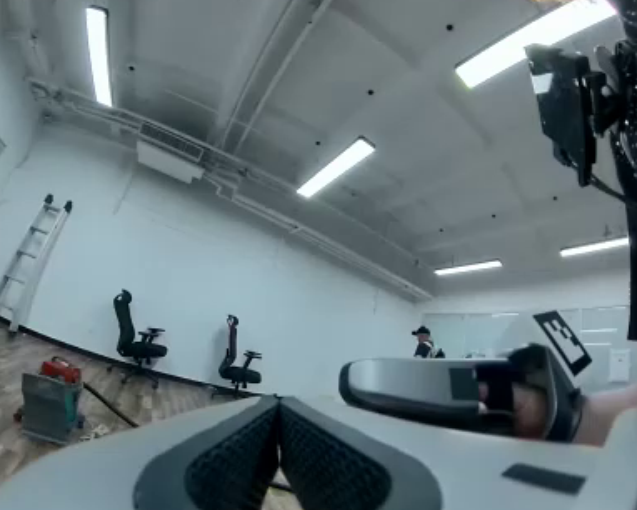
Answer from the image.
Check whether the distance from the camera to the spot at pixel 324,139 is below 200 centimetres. No.
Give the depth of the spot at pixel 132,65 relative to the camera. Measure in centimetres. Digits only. 222.5
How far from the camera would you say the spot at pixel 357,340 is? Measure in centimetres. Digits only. 512.3
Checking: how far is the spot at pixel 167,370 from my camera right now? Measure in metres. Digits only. 3.055
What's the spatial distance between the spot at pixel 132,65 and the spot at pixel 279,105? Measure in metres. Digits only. 1.974
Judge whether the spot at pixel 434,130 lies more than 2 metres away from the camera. Yes.
